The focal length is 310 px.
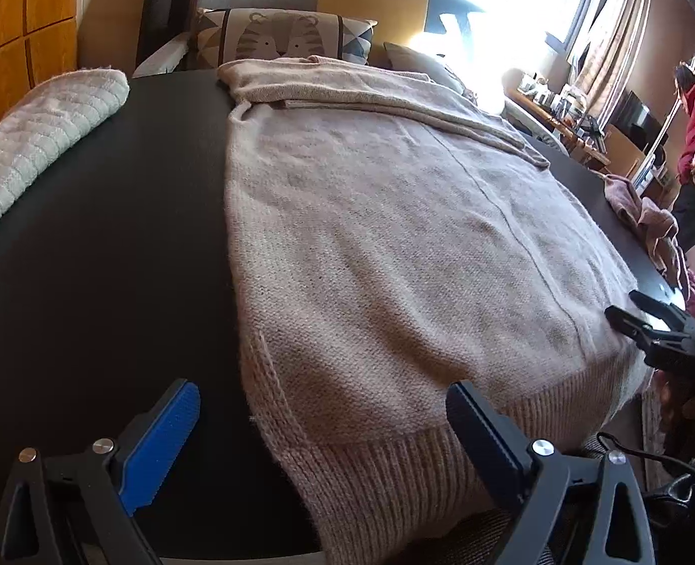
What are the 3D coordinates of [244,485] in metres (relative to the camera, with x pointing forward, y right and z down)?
(0.099, -0.040, 0.081)

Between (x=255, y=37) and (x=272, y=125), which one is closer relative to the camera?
(x=272, y=125)

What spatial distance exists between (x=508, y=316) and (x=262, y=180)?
0.579 ft

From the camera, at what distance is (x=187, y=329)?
0.431ft

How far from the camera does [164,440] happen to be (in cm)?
7.3

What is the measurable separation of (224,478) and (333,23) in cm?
101.0

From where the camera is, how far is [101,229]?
0.498 ft

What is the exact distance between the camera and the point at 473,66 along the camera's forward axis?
3.076 ft

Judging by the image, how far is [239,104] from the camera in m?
0.252

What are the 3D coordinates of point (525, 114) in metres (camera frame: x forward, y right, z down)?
(0.892, 0.686, -0.628)

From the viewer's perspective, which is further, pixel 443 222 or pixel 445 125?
pixel 445 125

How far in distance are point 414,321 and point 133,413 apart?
135mm

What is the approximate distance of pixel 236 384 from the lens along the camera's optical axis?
0.406ft

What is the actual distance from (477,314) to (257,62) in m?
0.394

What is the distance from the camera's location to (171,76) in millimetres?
345

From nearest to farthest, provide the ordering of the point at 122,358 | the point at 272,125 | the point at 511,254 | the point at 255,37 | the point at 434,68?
the point at 122,358 < the point at 511,254 < the point at 272,125 < the point at 255,37 < the point at 434,68

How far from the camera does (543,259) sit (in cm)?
21.4

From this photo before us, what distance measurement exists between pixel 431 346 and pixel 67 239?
0.232 metres

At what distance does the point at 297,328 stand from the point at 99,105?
34.6 centimetres

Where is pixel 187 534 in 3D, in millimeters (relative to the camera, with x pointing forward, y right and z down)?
(78, -61, 100)

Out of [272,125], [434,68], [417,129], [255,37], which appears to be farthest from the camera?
[434,68]

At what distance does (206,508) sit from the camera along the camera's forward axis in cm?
8.8

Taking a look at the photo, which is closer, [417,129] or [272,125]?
[272,125]
